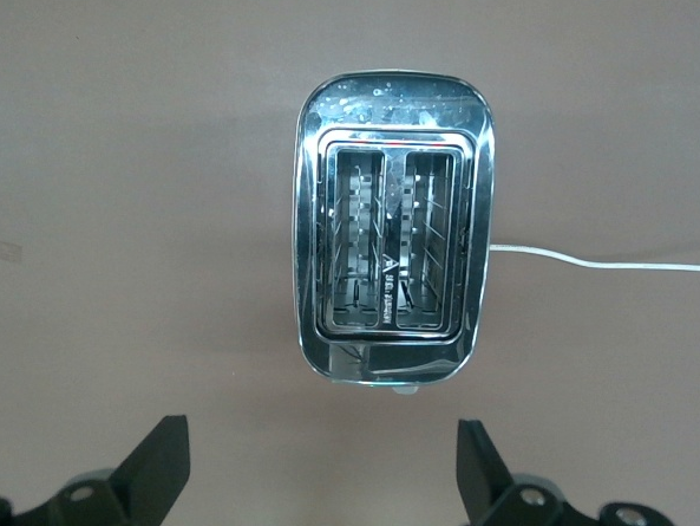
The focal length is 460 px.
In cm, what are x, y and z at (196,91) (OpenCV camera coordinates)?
(-16.9, -18.9, 50.5)

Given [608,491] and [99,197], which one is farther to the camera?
[608,491]

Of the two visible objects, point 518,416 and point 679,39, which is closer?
point 679,39

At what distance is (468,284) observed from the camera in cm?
36.5

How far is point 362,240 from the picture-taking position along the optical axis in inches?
14.57

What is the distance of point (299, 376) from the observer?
0.576m

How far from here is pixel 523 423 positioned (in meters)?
0.585

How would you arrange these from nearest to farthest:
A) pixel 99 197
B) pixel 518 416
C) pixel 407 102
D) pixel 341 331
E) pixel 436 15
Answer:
pixel 407 102 < pixel 341 331 < pixel 436 15 < pixel 99 197 < pixel 518 416

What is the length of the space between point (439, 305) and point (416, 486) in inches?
13.74

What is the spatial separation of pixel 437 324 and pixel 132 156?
39.0 cm

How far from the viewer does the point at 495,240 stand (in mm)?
535

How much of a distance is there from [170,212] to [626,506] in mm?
525

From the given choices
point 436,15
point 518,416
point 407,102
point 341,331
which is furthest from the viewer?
point 518,416

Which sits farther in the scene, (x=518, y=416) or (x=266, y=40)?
(x=518, y=416)

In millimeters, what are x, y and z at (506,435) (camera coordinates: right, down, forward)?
(205, 225, 590)

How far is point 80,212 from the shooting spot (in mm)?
536

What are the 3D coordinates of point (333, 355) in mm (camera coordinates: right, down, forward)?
(-13, 76, 376)

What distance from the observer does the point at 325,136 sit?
337 mm

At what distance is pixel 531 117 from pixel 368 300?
0.975 ft

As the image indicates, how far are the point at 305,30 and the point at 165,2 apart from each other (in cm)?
15.1

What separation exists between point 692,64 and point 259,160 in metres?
0.489

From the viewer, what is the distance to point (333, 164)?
0.344 metres

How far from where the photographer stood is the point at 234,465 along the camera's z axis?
60.4cm
